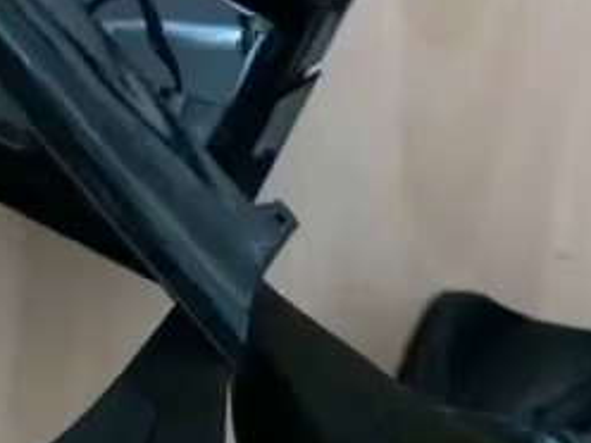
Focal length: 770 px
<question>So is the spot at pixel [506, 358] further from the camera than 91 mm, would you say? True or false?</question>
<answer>True.</answer>
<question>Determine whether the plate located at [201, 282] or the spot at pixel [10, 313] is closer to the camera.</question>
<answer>plate located at [201, 282]</answer>
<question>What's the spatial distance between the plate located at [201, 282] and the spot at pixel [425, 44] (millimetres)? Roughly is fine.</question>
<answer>114</answer>
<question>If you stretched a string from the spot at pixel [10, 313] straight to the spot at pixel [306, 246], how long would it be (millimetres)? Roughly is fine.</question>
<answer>160</answer>
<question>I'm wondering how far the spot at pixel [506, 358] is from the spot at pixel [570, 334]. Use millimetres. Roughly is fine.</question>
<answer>15</answer>
